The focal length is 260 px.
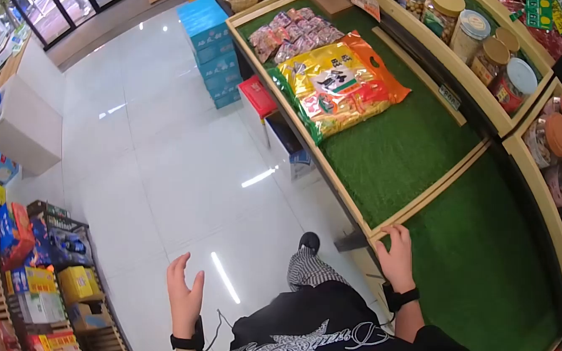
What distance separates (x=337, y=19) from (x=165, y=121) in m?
1.338

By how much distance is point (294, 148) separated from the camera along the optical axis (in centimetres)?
118.4

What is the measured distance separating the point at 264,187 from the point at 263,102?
0.550 metres

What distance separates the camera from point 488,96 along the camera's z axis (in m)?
0.436

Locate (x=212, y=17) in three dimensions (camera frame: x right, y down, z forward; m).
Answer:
(-0.356, -0.803, 1.111)

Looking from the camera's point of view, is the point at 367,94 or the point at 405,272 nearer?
the point at 405,272

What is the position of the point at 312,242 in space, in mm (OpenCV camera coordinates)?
(173, 370, 1370)

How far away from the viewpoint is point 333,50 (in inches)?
37.60

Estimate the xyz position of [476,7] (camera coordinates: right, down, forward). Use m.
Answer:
(0.625, -0.491, 0.494)

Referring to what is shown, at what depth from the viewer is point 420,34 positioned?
525 millimetres

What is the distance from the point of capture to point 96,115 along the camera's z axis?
5.364ft

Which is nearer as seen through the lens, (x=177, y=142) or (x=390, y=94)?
(x=390, y=94)

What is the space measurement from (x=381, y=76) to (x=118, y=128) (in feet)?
5.936

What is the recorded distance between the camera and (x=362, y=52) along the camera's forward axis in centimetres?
93.3

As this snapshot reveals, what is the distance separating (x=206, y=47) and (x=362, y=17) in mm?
825

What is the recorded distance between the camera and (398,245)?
1.520 ft

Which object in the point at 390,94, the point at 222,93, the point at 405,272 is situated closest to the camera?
the point at 405,272

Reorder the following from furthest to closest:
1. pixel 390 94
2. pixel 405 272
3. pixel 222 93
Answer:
pixel 222 93 → pixel 390 94 → pixel 405 272

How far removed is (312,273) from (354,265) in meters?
0.528

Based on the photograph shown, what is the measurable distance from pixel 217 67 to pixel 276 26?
0.479m

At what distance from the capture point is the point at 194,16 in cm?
114.4

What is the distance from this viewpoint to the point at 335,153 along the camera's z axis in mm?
899
